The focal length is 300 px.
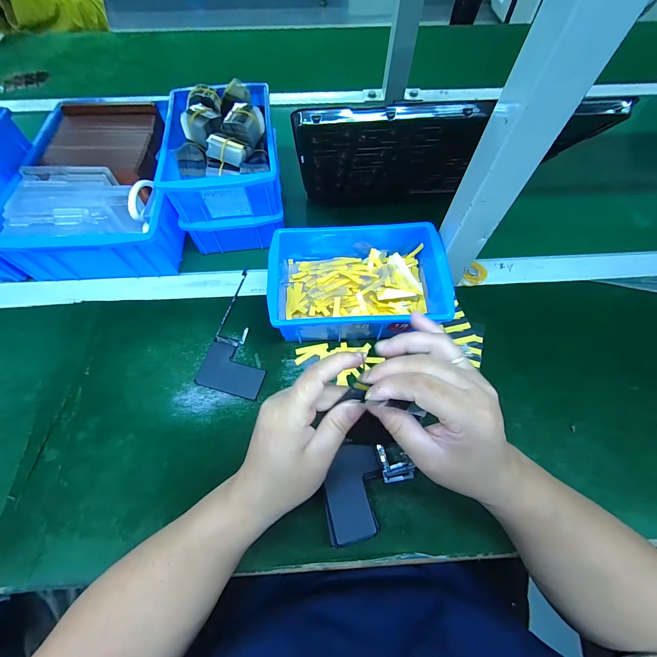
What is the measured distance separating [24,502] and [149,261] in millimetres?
283

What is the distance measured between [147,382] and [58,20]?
1100 millimetres

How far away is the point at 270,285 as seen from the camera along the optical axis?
0.340 m

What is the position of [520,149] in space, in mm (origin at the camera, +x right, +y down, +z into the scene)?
(154, -143, 244)

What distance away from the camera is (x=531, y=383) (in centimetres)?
35.4

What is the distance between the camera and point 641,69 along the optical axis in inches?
47.61

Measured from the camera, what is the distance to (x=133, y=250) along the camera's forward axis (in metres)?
0.374

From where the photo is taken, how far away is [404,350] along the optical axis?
22.0cm

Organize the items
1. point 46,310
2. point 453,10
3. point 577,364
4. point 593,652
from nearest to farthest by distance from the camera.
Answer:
point 593,652 → point 577,364 → point 46,310 → point 453,10

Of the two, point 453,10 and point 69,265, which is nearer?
point 69,265

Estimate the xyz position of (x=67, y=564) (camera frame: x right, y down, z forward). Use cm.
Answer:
(-23.7, 21.5, 27.7)

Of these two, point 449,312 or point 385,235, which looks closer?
point 449,312

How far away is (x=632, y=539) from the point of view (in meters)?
0.235

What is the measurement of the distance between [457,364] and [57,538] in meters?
0.390

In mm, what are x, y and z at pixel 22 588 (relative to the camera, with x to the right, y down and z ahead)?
(-269, 228, 267)

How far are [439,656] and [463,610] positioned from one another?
1.54 inches

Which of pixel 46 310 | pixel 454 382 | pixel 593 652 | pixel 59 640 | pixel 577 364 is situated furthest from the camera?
pixel 46 310

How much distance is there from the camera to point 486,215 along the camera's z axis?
304 mm

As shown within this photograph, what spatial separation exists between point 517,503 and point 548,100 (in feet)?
0.901

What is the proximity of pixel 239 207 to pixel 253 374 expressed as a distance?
0.204 metres

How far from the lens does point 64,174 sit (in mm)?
399

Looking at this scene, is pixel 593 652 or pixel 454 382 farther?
pixel 593 652

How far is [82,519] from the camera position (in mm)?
290
